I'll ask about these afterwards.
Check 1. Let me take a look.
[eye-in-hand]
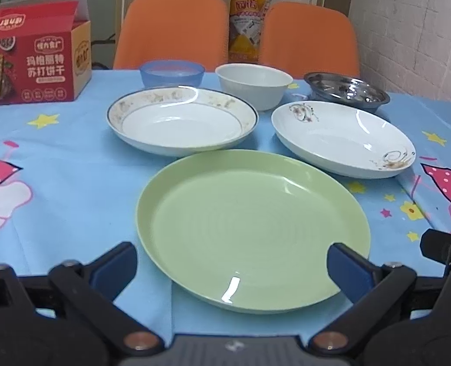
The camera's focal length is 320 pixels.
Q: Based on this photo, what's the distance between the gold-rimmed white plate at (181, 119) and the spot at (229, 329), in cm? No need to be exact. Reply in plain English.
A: Measured in 3D, the distance from the gold-rimmed white plate at (181, 119) to the spot at (229, 329) is 28 cm.
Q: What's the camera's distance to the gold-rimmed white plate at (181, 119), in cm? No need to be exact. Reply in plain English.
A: The z-distance from the camera to the gold-rimmed white plate at (181, 119) is 40 cm.
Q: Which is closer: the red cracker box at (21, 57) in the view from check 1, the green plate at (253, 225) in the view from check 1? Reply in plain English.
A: Of the red cracker box at (21, 57) in the view from check 1 and the green plate at (253, 225) in the view from check 1, the shallower in depth is the green plate.
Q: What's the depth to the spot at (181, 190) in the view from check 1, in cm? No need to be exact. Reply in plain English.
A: The depth of the spot at (181, 190) in the view from check 1 is 28 cm.
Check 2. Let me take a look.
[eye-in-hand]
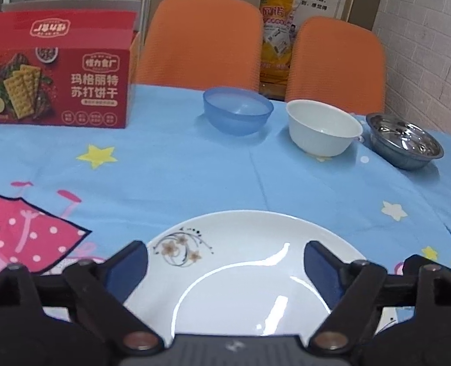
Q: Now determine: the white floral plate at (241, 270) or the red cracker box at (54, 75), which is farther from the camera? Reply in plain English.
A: Between the white floral plate at (241, 270) and the red cracker box at (54, 75), the more distant from the lens is the red cracker box.
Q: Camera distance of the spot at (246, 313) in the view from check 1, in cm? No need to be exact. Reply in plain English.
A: Seen from the camera, the spot at (246, 313) in the view from check 1 lies at a depth of 18 cm.
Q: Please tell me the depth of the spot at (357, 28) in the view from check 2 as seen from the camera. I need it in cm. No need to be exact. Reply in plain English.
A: The distance between the lens and the spot at (357, 28) in the view from check 2 is 93 cm.
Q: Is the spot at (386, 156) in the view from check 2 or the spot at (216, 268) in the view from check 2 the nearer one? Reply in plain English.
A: The nearer to the camera, of the spot at (386, 156) in the view from check 2 and the spot at (216, 268) in the view from check 2, is the spot at (216, 268) in the view from check 2.
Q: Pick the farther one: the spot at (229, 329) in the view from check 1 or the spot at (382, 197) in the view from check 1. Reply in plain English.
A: For the spot at (229, 329) in the view from check 1 versus the spot at (382, 197) in the view from check 1, the deeper object is the spot at (382, 197) in the view from check 1.
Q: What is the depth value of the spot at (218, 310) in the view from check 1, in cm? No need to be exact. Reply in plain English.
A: The depth of the spot at (218, 310) in the view from check 1 is 19 cm.
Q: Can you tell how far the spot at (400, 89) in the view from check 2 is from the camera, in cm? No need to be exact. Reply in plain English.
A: In camera coordinates, the spot at (400, 89) in the view from check 2 has a depth of 109 cm.
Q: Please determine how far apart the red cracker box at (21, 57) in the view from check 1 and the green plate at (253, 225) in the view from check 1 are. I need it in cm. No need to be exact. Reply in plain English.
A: The straight-line distance between the red cracker box at (21, 57) in the view from check 1 and the green plate at (253, 225) in the view from check 1 is 40 cm.
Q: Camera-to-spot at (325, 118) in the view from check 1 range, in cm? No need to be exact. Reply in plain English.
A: Looking through the camera, the spot at (325, 118) in the view from check 1 is about 42 cm away.
